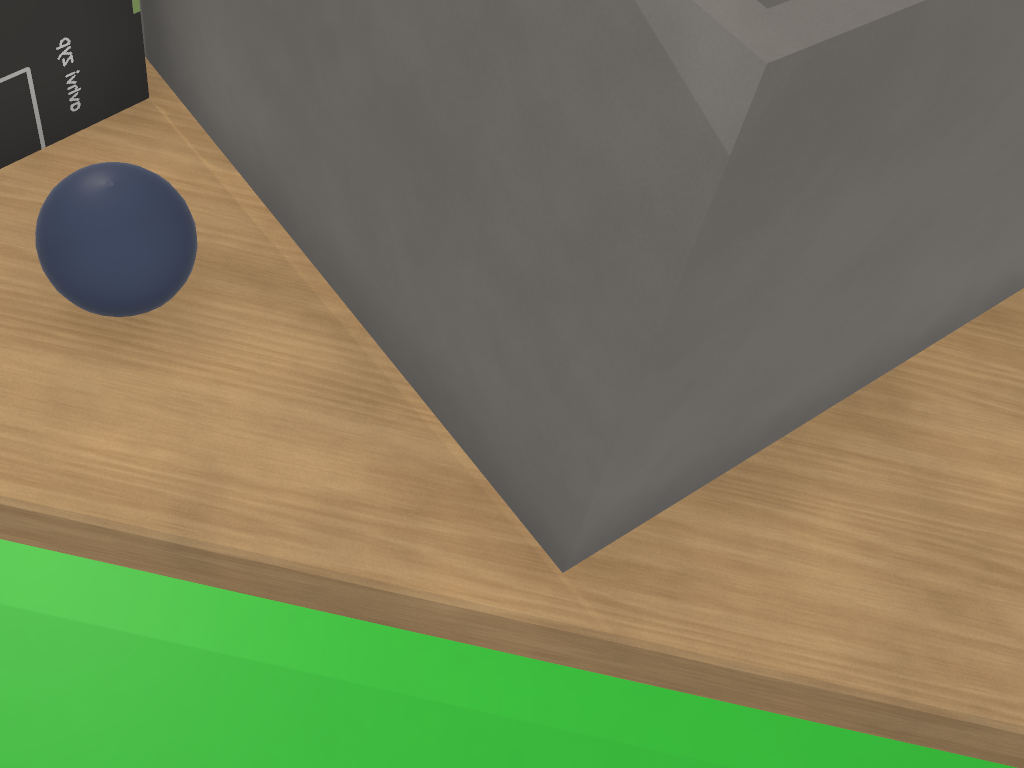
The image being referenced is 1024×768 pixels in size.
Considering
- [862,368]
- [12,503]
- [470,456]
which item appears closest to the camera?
[12,503]

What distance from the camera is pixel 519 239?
350 mm

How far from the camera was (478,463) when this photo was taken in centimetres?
43.6

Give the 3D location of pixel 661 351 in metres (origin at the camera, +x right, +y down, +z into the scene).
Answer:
(0.041, -0.009, 0.324)

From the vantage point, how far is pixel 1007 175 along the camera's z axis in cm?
40.4

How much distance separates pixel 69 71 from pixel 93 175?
0.294ft

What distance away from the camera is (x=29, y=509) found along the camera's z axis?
40.2 centimetres

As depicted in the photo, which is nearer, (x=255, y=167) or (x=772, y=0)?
(x=255, y=167)

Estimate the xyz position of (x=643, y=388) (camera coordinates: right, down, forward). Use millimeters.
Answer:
(37, 1, 336)

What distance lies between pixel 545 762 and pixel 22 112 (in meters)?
0.942

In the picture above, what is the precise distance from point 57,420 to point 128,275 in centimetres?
5.8

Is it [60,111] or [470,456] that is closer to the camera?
[470,456]

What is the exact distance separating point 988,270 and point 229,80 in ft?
1.034

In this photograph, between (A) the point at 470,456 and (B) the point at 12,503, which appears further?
(A) the point at 470,456

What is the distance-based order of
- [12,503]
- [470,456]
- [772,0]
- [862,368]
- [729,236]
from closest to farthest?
[729,236], [12,503], [470,456], [862,368], [772,0]

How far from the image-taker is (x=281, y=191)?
1.577 feet

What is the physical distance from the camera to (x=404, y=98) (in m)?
0.370

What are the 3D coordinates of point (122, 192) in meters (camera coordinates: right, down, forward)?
(-0.136, -0.067, 0.417)

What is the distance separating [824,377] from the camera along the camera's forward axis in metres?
0.445

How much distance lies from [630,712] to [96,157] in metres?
0.956

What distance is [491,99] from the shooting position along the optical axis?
0.332 meters

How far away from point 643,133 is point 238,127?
0.254 metres

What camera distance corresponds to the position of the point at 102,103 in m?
0.509
